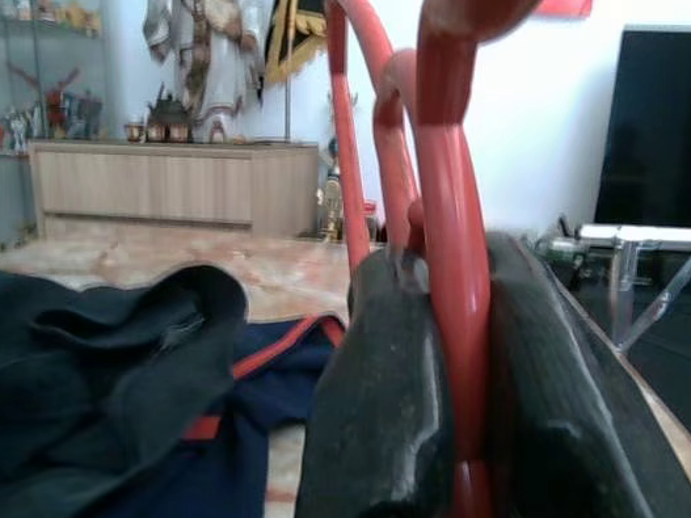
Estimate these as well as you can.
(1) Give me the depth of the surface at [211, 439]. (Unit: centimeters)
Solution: around 29.0 cm
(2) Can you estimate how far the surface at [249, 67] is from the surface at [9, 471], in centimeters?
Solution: around 144.2 cm
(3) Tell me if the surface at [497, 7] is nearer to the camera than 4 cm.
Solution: no
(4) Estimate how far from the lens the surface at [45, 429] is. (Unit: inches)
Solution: around 9.2 in
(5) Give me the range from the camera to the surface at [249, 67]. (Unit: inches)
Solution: around 59.4 in
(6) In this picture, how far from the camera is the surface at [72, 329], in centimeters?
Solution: around 26.7 cm
